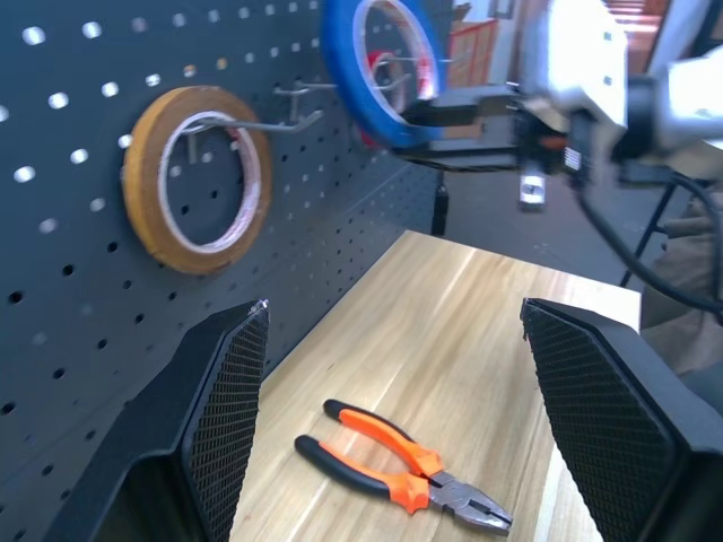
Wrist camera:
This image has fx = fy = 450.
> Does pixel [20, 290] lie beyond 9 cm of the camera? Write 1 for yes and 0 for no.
1
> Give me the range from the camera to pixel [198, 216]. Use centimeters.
Around 25.7 cm
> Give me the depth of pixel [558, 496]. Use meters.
Around 0.308 m
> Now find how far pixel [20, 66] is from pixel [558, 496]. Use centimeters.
Around 38.1 cm
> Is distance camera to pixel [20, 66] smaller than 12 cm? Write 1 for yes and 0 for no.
0
